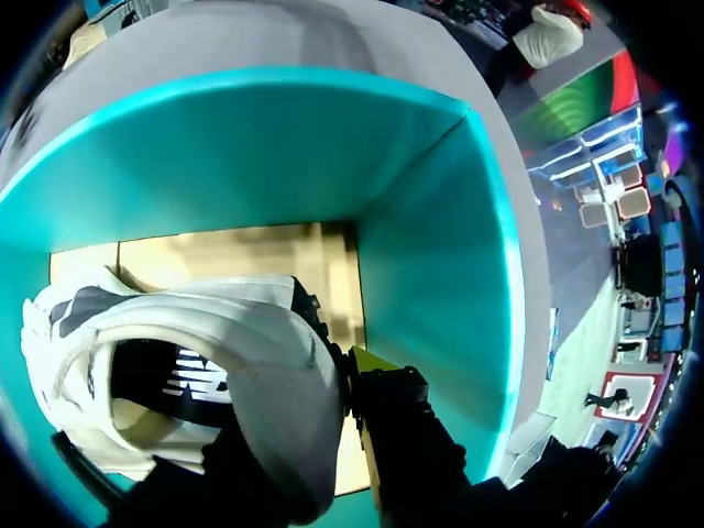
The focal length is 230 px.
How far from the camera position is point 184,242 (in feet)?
0.508

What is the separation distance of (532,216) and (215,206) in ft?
1.385

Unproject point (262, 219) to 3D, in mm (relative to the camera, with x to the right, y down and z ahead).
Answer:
(-57, -31, 156)

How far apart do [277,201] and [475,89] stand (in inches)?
17.45

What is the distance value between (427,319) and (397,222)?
55 millimetres

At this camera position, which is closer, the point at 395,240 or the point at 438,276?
the point at 438,276

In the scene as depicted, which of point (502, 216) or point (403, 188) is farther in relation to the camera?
point (403, 188)

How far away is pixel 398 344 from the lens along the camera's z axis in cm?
13.7

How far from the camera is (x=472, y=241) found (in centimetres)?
7.6

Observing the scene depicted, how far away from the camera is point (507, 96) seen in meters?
1.689

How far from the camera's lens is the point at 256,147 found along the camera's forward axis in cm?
7.5

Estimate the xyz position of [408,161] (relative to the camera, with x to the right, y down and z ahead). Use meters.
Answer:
(0.031, -0.048, 0.098)

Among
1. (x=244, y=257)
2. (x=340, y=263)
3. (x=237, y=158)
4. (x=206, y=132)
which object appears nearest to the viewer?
(x=206, y=132)

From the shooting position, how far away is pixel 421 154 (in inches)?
3.63

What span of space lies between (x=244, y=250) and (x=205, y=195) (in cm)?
6.9

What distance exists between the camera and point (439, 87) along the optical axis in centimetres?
26.0

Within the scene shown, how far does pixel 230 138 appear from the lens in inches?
2.56

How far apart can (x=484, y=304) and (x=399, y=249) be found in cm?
6.4

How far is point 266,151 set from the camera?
78 mm

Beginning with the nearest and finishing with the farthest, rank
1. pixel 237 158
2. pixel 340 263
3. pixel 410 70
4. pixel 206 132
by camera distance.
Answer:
pixel 206 132, pixel 237 158, pixel 340 263, pixel 410 70

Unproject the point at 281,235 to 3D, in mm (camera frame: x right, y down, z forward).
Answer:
(-48, -21, 176)

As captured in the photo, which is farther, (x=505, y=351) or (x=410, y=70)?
(x=410, y=70)

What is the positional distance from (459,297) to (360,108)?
0.257 feet
